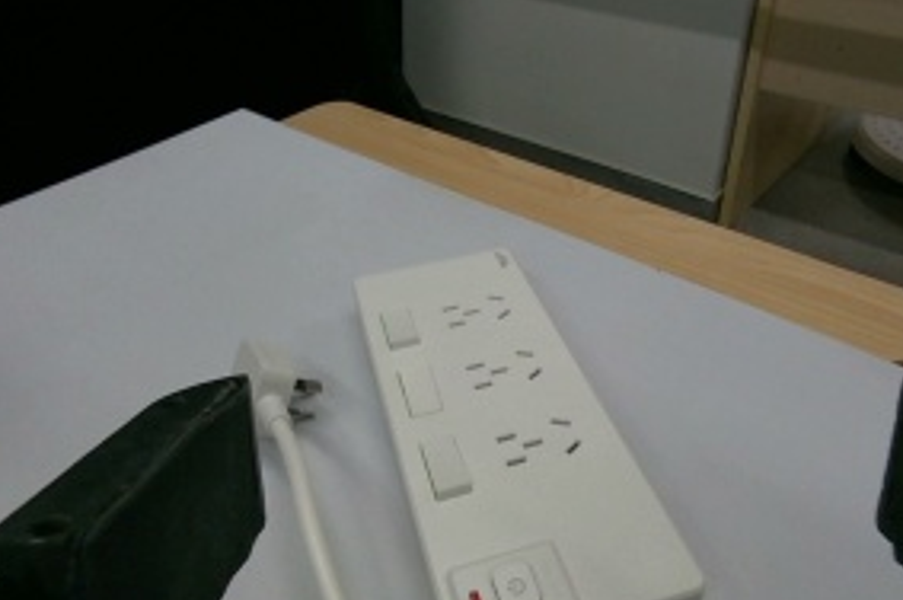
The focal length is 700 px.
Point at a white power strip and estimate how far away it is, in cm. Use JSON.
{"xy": [559, 566], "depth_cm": 23.1}
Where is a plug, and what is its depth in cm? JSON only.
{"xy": [279, 387], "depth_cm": 29.4}
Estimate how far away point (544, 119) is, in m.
1.668
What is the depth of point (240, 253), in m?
0.427
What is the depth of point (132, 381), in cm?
34.3
